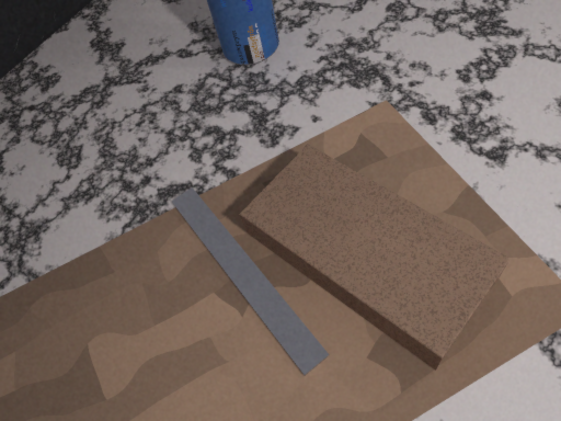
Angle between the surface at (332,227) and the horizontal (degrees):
0 deg
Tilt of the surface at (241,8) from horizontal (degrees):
90 deg
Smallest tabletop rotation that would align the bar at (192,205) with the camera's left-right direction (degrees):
53 deg
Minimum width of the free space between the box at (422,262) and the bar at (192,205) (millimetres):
14mm
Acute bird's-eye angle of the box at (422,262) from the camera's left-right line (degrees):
41 deg
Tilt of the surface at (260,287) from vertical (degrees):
90 deg
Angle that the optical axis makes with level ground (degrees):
57 deg
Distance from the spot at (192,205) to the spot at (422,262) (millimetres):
237mm
